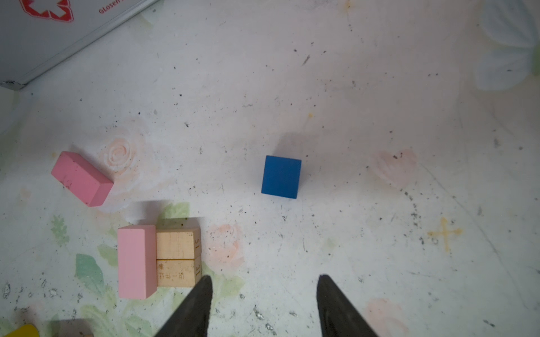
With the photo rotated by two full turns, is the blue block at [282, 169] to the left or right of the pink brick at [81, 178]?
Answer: Right.
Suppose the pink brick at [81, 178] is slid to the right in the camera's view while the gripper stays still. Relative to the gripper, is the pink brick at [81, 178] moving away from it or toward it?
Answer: Toward it.
